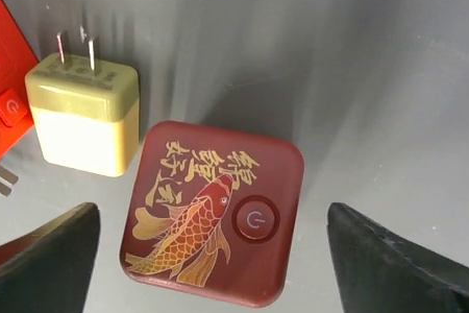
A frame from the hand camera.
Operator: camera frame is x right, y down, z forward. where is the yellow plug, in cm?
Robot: -5.6, -1.7, 16.4
